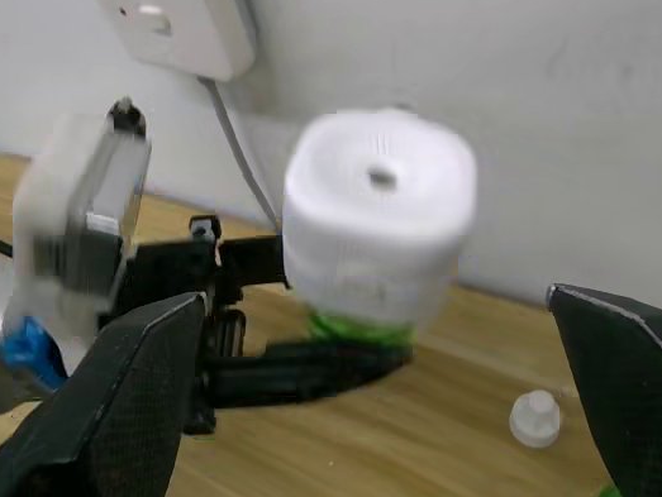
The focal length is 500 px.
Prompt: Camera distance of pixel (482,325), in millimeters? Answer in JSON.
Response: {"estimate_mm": 336}

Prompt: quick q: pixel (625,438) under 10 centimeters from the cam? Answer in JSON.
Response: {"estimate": true}

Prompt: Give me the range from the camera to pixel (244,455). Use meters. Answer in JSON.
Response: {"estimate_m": 0.308}

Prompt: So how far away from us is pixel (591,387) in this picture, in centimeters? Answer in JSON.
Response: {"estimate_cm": 8.6}

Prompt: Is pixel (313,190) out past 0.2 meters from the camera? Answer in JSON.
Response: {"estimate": false}

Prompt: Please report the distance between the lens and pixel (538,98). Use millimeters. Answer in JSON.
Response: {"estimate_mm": 256}

